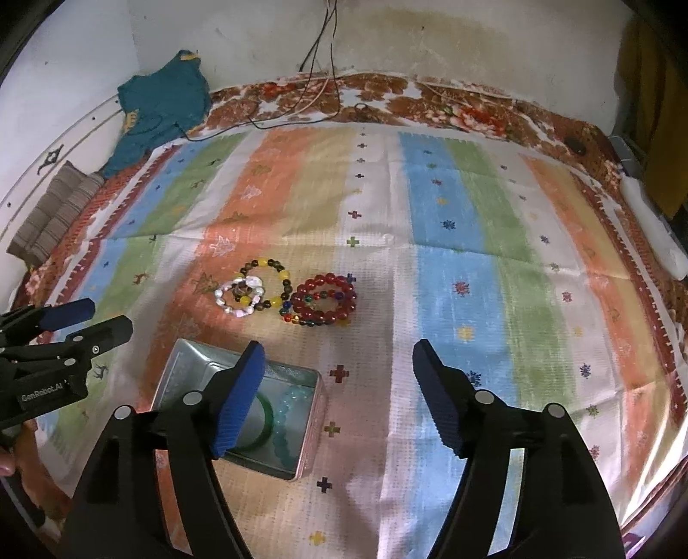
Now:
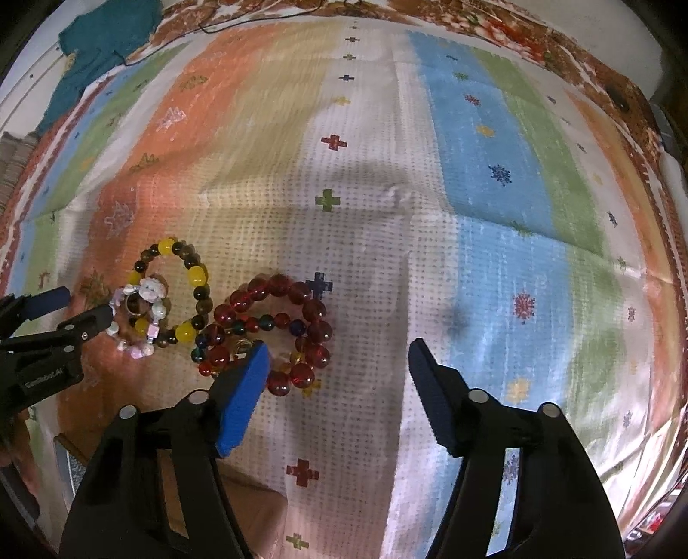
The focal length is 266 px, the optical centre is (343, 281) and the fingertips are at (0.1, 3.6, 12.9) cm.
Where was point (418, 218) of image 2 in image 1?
[397, 248]
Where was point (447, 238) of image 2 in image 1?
[412, 255]
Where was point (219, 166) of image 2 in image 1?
[291, 225]
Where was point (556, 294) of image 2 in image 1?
[486, 282]
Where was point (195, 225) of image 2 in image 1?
[279, 252]
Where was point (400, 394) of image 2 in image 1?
[391, 324]
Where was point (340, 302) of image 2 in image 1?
[360, 285]
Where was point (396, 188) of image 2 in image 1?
[386, 235]
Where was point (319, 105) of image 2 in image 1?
[345, 193]
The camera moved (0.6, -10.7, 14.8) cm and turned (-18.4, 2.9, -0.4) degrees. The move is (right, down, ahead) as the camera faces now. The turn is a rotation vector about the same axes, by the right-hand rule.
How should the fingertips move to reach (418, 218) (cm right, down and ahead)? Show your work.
Same point in image 1: (397, 248)
Lens distortion: small
With the camera's turn undone = (397, 248) rotated by (18.4, -2.9, 0.4) degrees = (388, 155)
Shift in y = 155 - 218 = -63 px
Pixels from centre = 155 - 281 = -126 px
Depth = (focal length * move down - pixels from centre * move ahead) / shift = (266 * (-10.7) - (-126) * 14.8) / (-63) = (-2846.2 - (-1864.8)) / (-63) = -981.4 / (-63) = 15.6 cm
Right of the camera: about 4.7 cm
Down from the camera: about -3.9 cm
Offset = (right, down, depth) - fingertips = (4.7, -3.9, 15.6) - (0.1, 3.6, 12.9) = (4.6, -7.5, 2.7) cm
Between the fingers? no
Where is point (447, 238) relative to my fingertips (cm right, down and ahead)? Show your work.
Same point in image 1: (412, 255)
Lens distortion: small
With the camera's turn undone = (412, 255) rotated by (18.4, -2.9, 0.4) degrees = (404, 164)
Shift in y = 164 - 238 = -74 px
Pixels from centre = 164 - 281 = -117 px
Depth = (focal length * move down - pixels from centre * move ahead) / shift = (266 * (-10.7) - (-117) * 14.8) / (-74) = (-2846.2 - (-1731.6)) / (-74) = -1114.6 / (-74) = 15.1 cm
Right of the camera: about 6.4 cm
Down from the camera: about -2.6 cm
Offset = (right, down, depth) - fingertips = (6.4, -2.6, 15.1) - (0.1, 3.6, 12.9) = (6.3, -6.2, 2.2) cm
Between the fingers? no
